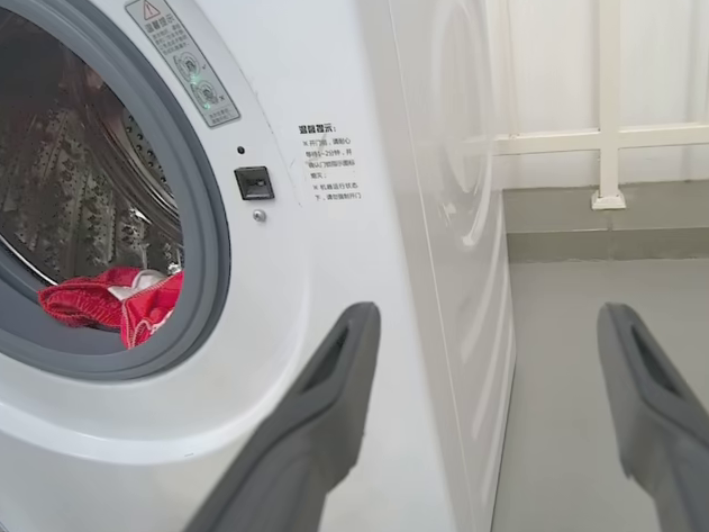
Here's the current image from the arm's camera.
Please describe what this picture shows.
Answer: The picture shows a white front-loading washing machine with red and white fabric at its round opening, a white railing in the background, and two dark gripper fingers in the foreground.
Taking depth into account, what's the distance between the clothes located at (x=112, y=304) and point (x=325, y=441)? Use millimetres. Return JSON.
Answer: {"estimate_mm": 513}
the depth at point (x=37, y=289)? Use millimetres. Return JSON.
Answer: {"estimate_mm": 567}
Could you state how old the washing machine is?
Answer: The photo cannot show its age.
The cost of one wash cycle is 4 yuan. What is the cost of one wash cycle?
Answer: 4 yuan.
